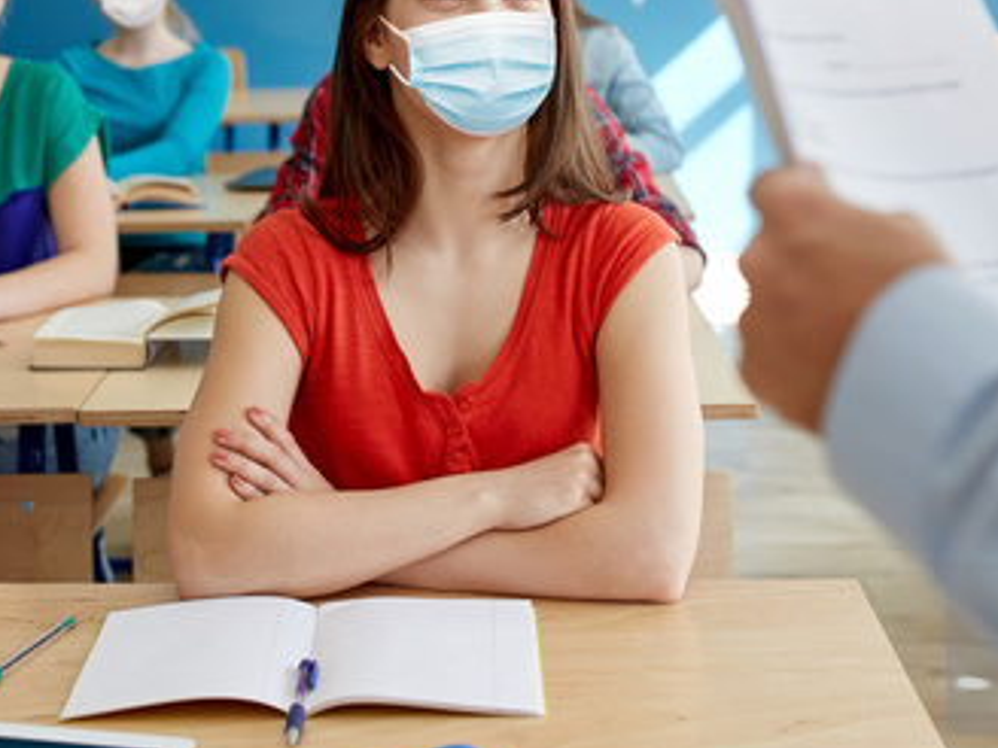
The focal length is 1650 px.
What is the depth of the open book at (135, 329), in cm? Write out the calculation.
Opposite edges: (36, 333), (212, 318)
Real span ≈ 27.5 cm
Apparent span = √((212 − 36)² + (333 − 318)²) = 177 px
Distance from the camera = focal length × real span ÷ apparent span = 1650 × 27.5 ÷ 177 = 256.4 cm
